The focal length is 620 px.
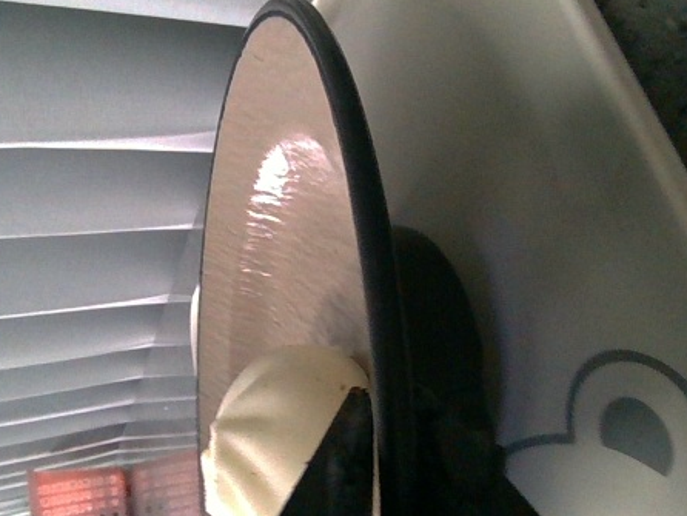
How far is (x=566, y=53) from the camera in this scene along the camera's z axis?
4.80 inches

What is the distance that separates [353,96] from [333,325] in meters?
0.100

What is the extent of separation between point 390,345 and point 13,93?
329 millimetres

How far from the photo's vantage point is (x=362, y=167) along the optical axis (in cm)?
8.9

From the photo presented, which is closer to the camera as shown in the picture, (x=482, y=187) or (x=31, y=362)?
(x=482, y=187)

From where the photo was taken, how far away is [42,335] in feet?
2.186

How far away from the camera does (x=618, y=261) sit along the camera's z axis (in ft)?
0.373

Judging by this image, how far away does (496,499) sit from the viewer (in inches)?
2.80

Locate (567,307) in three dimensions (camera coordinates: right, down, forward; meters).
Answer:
(0.045, 0.010, 0.126)

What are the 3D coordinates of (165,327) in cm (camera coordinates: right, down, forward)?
(-19.8, 7.7, 67.6)

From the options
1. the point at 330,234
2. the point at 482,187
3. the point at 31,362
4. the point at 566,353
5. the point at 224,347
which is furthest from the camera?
the point at 31,362

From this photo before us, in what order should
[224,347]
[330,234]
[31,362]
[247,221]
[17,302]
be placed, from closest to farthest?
[330,234] → [247,221] → [224,347] → [17,302] → [31,362]

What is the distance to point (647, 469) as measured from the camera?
109mm

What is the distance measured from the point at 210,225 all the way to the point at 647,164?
0.180 meters

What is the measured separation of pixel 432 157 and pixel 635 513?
0.099 meters

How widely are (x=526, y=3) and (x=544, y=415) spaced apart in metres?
0.088

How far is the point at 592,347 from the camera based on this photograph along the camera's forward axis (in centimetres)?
12.0

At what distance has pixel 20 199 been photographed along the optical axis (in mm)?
430

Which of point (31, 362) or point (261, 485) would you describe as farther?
point (31, 362)

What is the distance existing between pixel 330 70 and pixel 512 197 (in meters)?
0.059

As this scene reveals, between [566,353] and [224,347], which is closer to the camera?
[566,353]

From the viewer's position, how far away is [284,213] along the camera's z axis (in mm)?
206

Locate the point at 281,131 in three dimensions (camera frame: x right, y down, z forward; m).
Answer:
(-0.019, -0.038, 0.187)
